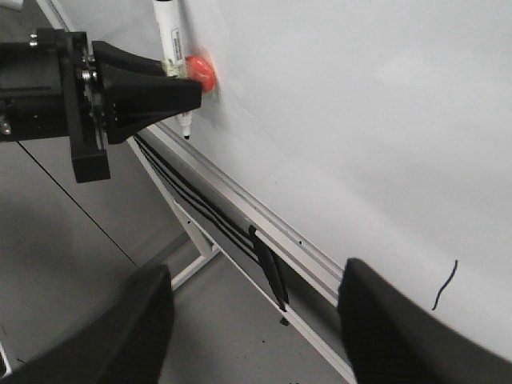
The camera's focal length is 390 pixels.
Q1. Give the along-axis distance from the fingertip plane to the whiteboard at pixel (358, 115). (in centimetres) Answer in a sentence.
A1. Counting only the direction the gripper points, the whiteboard at pixel (358, 115) is ahead of the jaw tips by 9.3 centimetres.

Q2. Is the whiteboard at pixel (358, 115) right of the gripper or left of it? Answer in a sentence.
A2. The side of the gripper that the whiteboard at pixel (358, 115) is on is the right.

